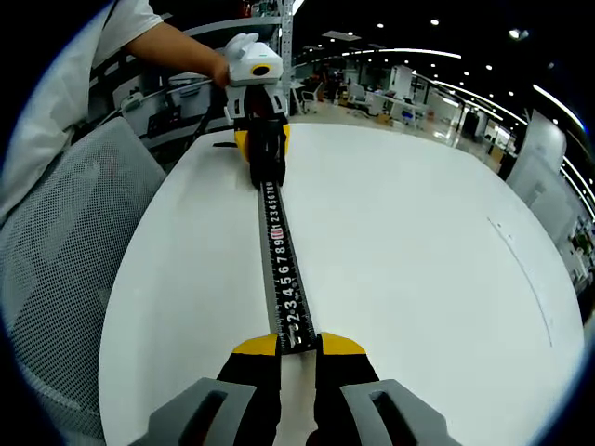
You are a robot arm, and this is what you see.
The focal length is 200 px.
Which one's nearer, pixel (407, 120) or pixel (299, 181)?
pixel (299, 181)
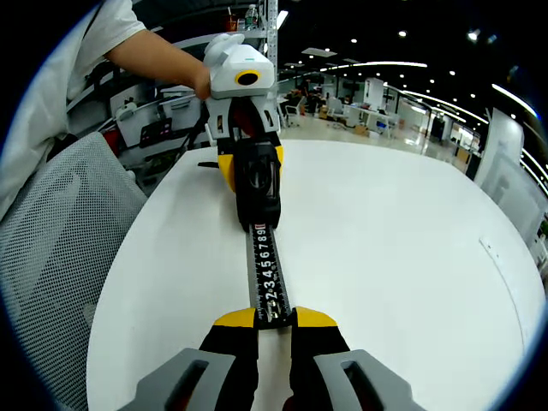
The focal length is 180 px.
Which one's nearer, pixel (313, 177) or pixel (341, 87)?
pixel (313, 177)
